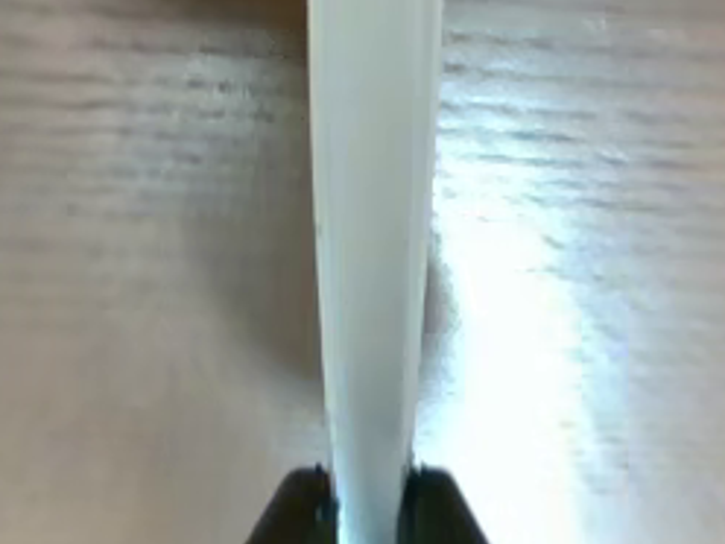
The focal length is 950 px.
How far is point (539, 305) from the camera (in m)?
0.122
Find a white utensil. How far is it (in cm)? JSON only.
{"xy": [378, 182], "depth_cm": 10.7}
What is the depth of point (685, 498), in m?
0.144
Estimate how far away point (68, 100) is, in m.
0.105
